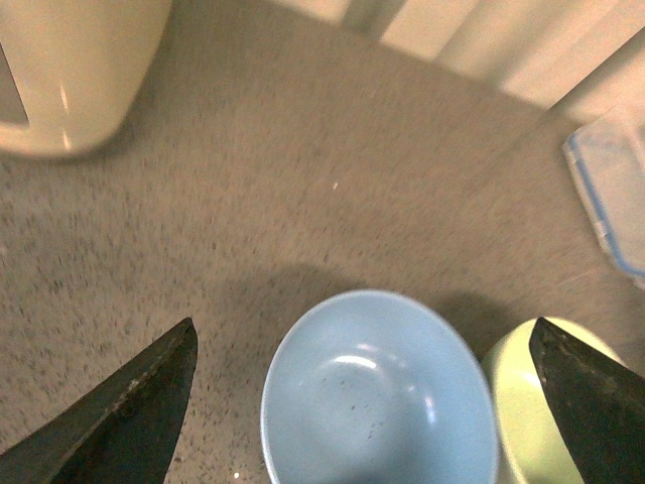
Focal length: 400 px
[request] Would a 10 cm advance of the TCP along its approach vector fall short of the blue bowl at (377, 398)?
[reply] Nope
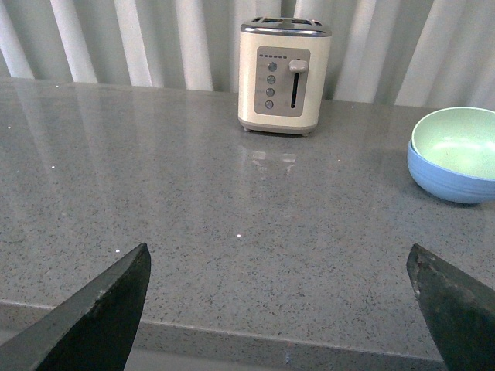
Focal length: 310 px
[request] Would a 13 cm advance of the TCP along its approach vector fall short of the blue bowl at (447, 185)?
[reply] Yep
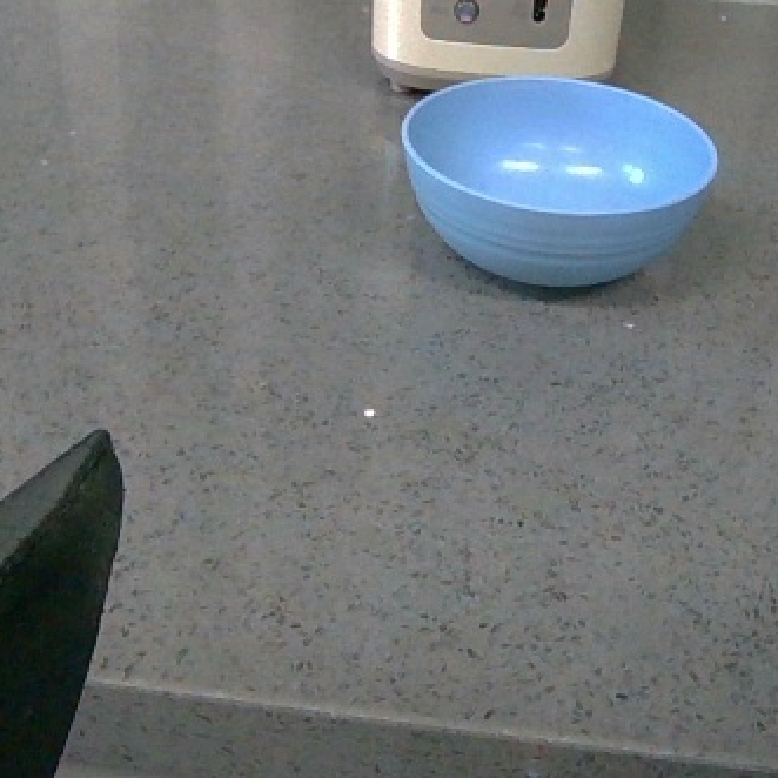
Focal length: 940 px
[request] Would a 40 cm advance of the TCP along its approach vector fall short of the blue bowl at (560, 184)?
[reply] Nope
